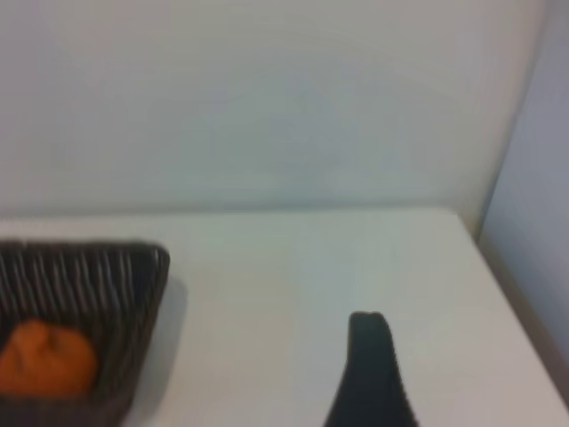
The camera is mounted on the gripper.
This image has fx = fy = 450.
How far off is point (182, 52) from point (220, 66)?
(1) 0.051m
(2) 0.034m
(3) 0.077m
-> (1) 0.051m
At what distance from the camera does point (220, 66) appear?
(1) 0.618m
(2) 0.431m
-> (1) 0.618m
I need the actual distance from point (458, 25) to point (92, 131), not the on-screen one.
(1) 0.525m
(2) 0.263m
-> (1) 0.525m
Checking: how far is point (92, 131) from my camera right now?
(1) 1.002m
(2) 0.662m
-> (2) 0.662m
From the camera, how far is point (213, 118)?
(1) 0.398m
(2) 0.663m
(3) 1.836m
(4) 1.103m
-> (2) 0.663m
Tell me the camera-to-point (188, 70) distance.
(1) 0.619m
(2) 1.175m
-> (1) 0.619m
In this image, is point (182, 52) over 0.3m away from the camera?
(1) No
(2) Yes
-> (2) Yes
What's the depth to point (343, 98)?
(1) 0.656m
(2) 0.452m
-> (1) 0.656m
